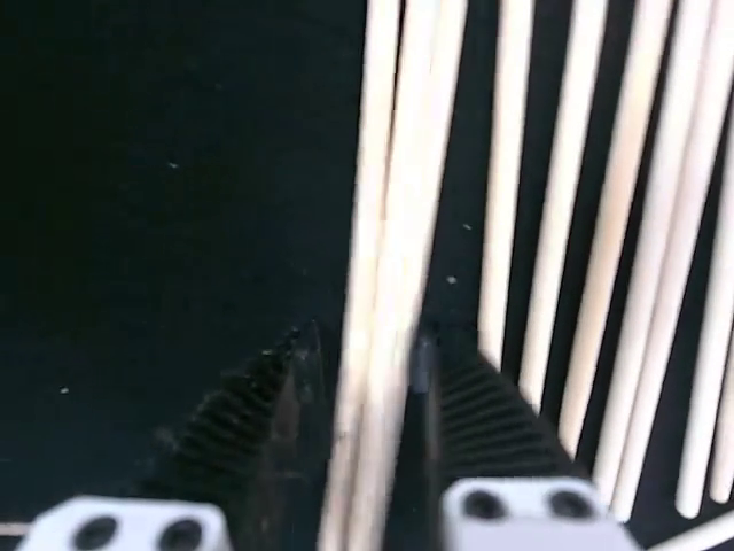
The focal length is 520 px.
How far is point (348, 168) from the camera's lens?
0.12 meters

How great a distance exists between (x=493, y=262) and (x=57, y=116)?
10.0cm

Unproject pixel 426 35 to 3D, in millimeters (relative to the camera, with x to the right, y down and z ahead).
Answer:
(13, -47, 106)

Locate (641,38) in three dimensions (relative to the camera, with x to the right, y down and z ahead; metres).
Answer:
(0.058, -0.047, 0.107)

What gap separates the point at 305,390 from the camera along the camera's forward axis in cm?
12.2

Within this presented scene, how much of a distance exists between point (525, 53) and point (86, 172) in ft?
0.32

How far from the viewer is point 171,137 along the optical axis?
0.11 metres

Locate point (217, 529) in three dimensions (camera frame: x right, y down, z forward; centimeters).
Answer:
(-2.0, 3.7, 7.5)

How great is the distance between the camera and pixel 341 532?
0.492 feet

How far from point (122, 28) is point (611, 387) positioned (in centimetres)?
14.1

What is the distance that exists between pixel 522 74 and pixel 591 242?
0.04 meters

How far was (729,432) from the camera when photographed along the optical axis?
0.14m

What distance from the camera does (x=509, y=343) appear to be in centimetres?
13.2

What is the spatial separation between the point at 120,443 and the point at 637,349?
0.434 feet

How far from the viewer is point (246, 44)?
0.11 m

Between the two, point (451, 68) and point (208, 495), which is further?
point (451, 68)

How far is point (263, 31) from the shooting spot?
0.345 ft

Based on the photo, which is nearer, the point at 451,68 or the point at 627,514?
the point at 451,68

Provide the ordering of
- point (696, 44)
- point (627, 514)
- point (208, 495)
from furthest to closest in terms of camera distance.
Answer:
point (627, 514) > point (696, 44) > point (208, 495)

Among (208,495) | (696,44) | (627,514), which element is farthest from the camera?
(627,514)

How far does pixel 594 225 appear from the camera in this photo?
122 mm

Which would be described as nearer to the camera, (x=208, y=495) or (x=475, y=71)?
(x=208, y=495)

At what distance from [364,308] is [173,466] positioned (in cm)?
5.5
